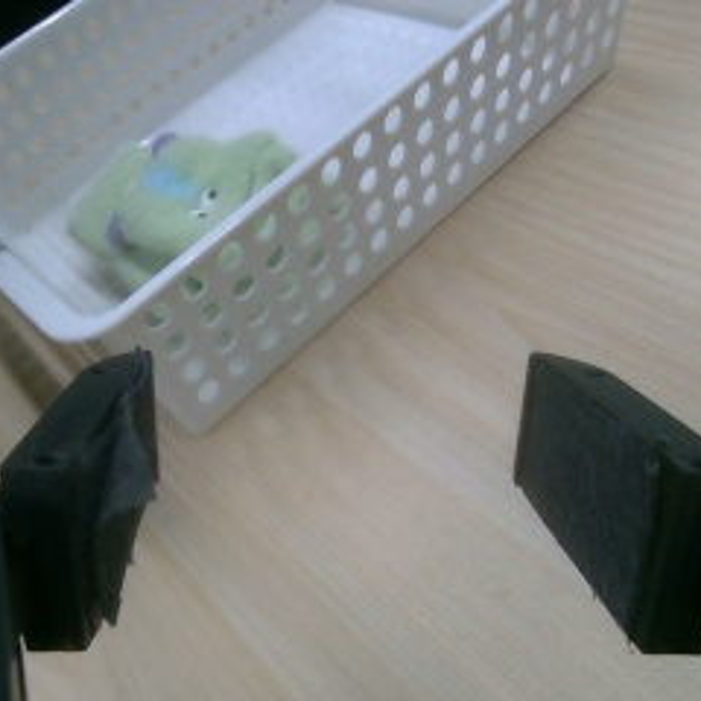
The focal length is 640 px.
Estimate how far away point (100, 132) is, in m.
0.362
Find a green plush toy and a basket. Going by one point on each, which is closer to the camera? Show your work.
Green plush toy: pixel (173, 182), depth ≈ 27.1 cm
Basket: pixel (407, 89), depth ≈ 20.5 cm
Comparison: 20.5 < 27.1
Closer to the camera: basket
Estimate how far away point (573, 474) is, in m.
0.086
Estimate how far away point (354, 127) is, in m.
0.198
